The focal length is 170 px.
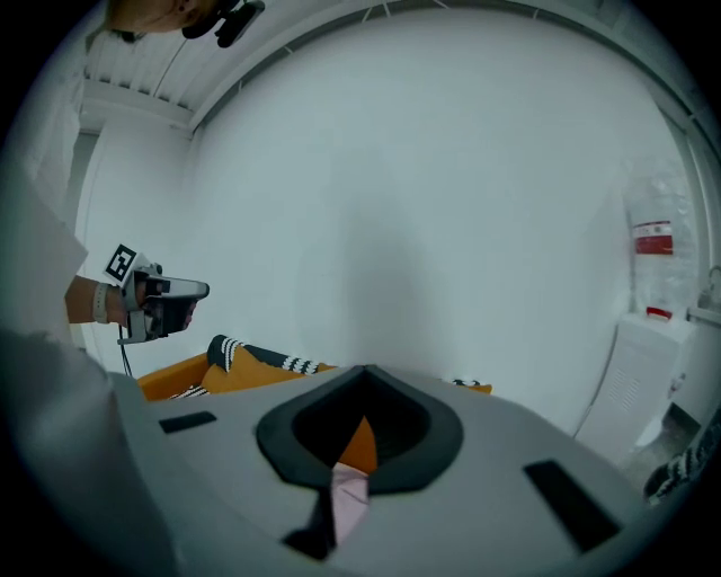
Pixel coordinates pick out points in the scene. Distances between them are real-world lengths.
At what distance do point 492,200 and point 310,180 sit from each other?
26.14 inches

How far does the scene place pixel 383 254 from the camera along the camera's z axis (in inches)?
21.69

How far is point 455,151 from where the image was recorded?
0.421 meters

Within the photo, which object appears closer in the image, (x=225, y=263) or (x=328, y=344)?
(x=328, y=344)

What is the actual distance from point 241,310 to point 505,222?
1220 mm

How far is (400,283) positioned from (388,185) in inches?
13.01

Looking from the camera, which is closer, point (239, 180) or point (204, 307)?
point (239, 180)

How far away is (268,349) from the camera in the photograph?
0.772 metres

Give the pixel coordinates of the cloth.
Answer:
(349, 502)

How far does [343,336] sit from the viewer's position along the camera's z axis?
0.635 meters

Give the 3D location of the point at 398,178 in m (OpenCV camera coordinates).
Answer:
(0.116, -0.353, 0.502)

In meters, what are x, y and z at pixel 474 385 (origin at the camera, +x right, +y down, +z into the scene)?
(0.381, 0.342, 0.468)

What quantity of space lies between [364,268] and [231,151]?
4.200ft

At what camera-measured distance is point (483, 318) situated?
1.498ft

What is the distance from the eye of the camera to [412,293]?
20.94 inches

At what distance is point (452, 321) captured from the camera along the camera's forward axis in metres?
0.495

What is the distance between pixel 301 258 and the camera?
26.04 inches

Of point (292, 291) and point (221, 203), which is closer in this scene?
point (292, 291)
